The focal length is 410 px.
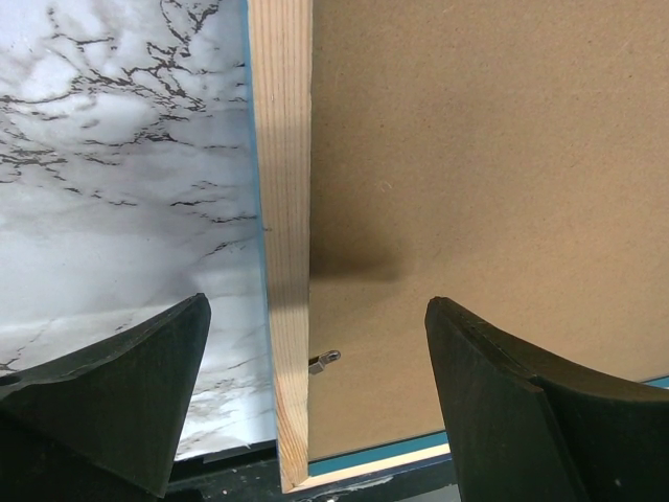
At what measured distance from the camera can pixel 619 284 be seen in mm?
224

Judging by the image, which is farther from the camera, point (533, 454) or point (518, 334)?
point (518, 334)

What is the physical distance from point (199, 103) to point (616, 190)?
0.172 m

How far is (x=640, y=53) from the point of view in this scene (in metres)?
0.138

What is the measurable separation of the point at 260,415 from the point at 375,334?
80mm

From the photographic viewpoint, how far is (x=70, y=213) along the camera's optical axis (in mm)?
122

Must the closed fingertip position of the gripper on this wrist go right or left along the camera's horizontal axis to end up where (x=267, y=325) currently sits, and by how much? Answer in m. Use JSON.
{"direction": "left", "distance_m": 0.023}

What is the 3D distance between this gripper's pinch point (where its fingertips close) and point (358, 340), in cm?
5.2

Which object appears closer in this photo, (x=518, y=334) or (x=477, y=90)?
(x=477, y=90)

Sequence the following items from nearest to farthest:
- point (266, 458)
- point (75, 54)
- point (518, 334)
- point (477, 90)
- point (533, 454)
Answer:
point (533, 454)
point (75, 54)
point (477, 90)
point (518, 334)
point (266, 458)

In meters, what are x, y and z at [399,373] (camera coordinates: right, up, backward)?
(0.034, -0.064, -0.222)

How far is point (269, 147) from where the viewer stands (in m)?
0.115

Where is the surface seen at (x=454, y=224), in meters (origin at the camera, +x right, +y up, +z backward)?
(0.047, 0.013, -0.164)

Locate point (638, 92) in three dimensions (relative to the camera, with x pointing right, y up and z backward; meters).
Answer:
(0.109, 0.059, -0.147)

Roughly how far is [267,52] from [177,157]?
0.136 ft

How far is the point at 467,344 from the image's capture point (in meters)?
0.104

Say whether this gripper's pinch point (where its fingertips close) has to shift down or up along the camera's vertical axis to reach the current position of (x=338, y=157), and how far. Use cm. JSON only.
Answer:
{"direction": "up", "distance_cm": 5.1}

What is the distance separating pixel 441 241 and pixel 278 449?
14.8 centimetres

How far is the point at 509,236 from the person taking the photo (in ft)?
0.582

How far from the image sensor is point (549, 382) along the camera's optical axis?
72 mm

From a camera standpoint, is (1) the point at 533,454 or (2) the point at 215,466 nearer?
(1) the point at 533,454

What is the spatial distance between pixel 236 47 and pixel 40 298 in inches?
4.20

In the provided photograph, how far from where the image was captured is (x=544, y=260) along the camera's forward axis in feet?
0.636

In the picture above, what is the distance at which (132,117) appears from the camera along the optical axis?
0.110 meters

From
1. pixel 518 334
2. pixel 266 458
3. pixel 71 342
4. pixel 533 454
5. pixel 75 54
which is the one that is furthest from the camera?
pixel 266 458

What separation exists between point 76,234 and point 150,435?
0.222ft

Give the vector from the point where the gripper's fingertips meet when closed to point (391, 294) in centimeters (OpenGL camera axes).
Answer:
(3.0, 0.2, -3.1)
